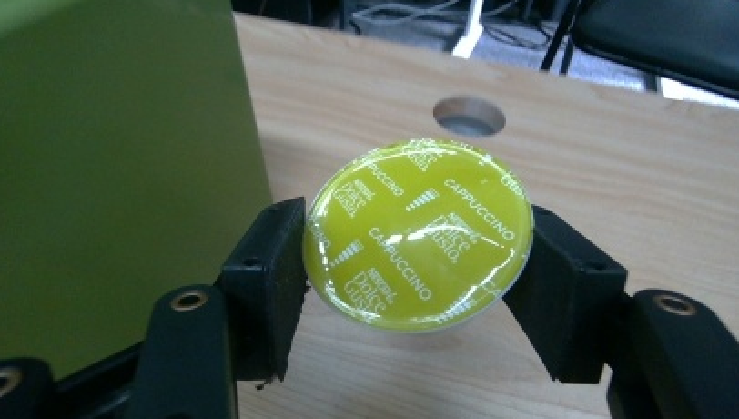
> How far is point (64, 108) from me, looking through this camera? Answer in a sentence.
Its depth is about 9.5 cm.
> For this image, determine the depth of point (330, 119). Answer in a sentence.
It's roughly 27.3 cm from the lens.
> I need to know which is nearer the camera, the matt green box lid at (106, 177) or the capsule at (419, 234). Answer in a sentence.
I'd say the capsule.
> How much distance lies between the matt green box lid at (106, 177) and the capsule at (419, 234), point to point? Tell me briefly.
~9.0 cm
